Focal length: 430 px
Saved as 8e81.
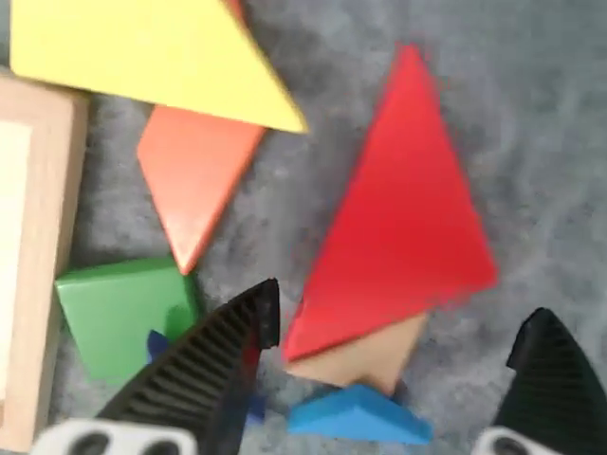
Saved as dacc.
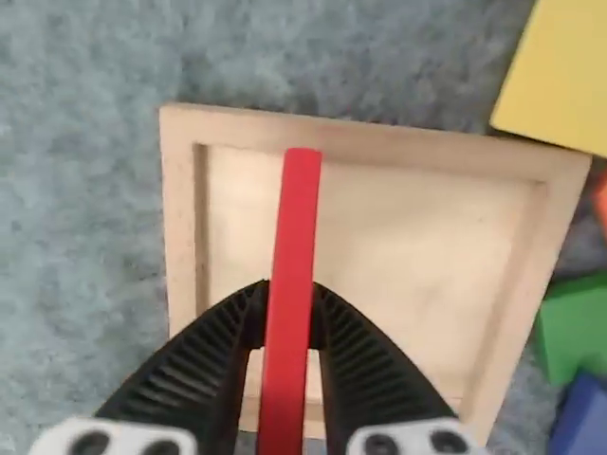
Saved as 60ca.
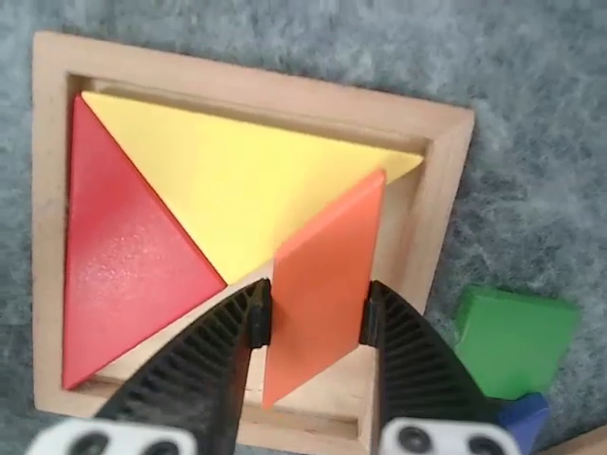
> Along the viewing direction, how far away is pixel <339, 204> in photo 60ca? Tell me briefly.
0.110 meters from the camera.
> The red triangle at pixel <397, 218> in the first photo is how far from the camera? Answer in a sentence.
That's 0.115 meters.
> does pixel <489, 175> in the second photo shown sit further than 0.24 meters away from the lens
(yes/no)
no
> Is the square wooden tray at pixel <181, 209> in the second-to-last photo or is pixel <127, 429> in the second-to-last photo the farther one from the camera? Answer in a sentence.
The square wooden tray at pixel <181, 209> in the second-to-last photo, it's more distant.
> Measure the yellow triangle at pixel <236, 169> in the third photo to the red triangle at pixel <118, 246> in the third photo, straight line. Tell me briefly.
About 0.047 meters.
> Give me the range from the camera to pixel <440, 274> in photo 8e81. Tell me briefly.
Depth: 0.120 meters.
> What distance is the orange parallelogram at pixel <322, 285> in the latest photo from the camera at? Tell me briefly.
About 0.117 meters from the camera.
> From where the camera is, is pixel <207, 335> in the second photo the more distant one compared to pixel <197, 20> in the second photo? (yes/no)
no
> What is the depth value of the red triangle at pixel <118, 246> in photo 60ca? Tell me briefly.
Around 0.138 meters.
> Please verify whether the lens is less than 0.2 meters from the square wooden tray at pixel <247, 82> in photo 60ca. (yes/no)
yes
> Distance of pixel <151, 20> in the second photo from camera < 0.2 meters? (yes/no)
yes
